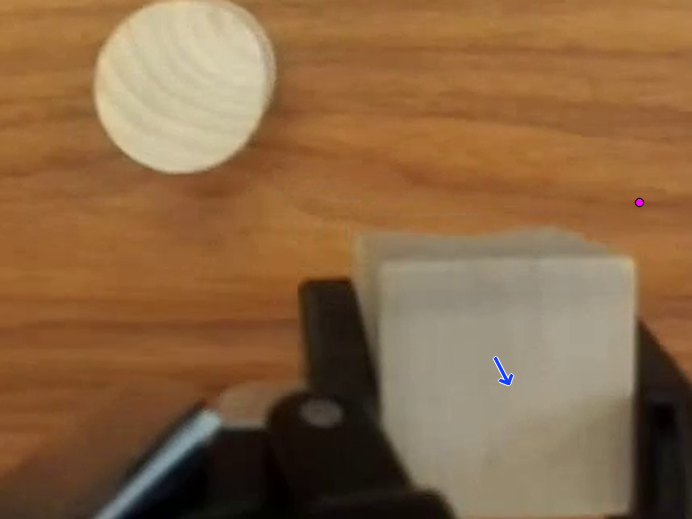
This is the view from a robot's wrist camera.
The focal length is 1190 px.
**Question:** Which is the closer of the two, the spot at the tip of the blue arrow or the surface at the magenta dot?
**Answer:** The spot at the tip of the blue arrow

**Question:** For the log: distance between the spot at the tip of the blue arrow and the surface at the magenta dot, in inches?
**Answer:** 4.0 inches

